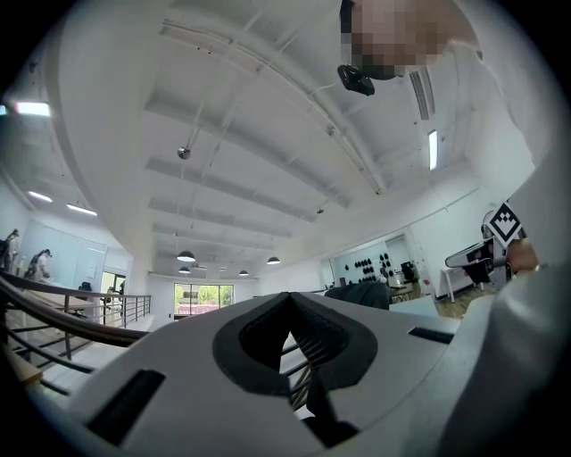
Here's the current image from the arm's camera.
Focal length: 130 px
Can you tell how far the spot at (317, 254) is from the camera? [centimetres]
502.9 cm.

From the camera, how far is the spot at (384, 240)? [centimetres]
457.3 cm.

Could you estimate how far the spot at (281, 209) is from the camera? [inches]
166.3 in.

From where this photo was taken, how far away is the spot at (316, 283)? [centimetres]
491.8 cm.

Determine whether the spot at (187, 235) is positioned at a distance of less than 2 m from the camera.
No.

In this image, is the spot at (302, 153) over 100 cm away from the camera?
Yes.

